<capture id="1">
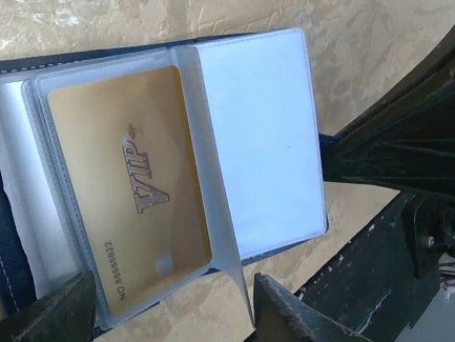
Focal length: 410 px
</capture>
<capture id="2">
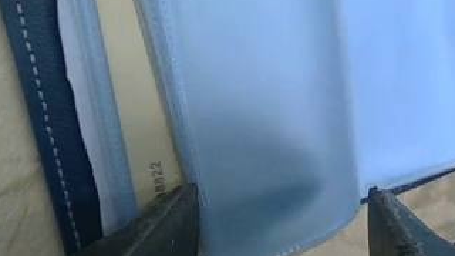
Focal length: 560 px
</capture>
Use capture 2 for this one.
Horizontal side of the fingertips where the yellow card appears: left
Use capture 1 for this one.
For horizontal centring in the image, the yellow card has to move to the right.
